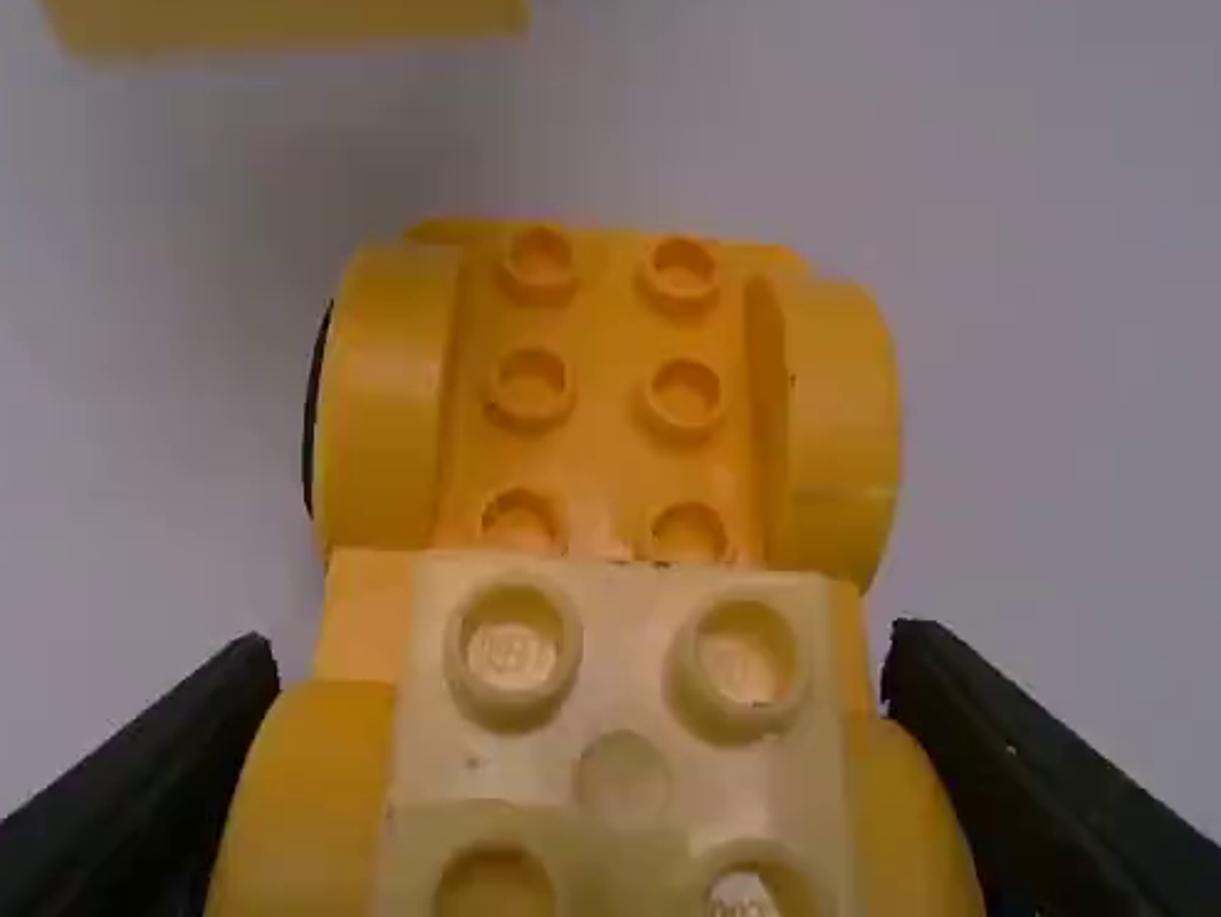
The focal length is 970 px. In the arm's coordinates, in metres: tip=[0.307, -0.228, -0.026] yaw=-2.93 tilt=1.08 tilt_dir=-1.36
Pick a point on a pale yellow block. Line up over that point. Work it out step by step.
Pale yellow block: pixel (624, 722)
Where the gripper would land: (587, 683)
Error right in the picture: about 0.003 m
Error up in the picture: about -0.010 m
Picture right, in the arm's axes = (cos(yaw), sin(yaw)) = (cos(-2.93), sin(-2.93)) = (-0.978, -0.210)
Picture up, in the arm's axes = (-sin(yaw), cos(yaw)) = (0.210, -0.978)
Move = error right * picture right + error up * picture up = 0.003 * (-0.978, -0.210) + (-0.010) * (0.210, -0.978) = (-0.005, 0.009) m
Target = tip + move = (0.307, -0.228) + (-0.005, 0.009) = (0.302, -0.219) m
Length of the move = sqrt((-0.005)^2 + 0.009^2) = 0.010 m
Lined up before the move (within 0.02 m)? 0.010 < 0.02, so yes
